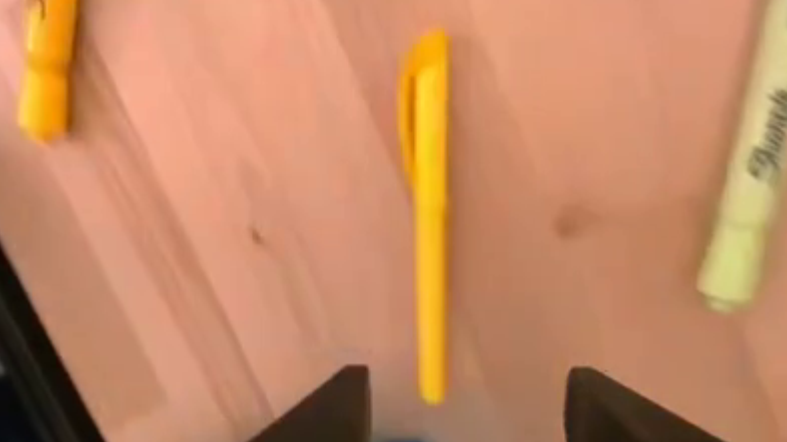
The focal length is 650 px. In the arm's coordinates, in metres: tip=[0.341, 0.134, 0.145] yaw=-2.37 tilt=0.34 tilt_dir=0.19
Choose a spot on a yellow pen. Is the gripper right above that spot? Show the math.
Yellow pen: pixel (427, 211)
Spot straight below the gripper: (552, 287)
Gap right in the picture ≈ -0.044 m
Gap up in the picture ≈ 0.028 m
Picture right, in the arm's axes = (cos(yaw), sin(yaw)) = (cos(-2.37), sin(-2.37)) = (-0.717, -0.697)
Picture up, in the arm's axes = (-sin(yaw), cos(yaw)) = (0.697, -0.717)
Move = gap right * picture right + gap up * picture up = -0.044 * (-0.717, -0.697) + 0.028 * (0.697, -0.717) = (0.051, 0.011) m
New position = tip + move = (0.341, 0.134) + (0.051, 0.011) = (0.392, 0.145) m
Distance to move = sqrt(0.051^2 + 0.011^2) = 0.052 m
Lined up (within 0.02 m)? 0.052 >= 0.02, so no
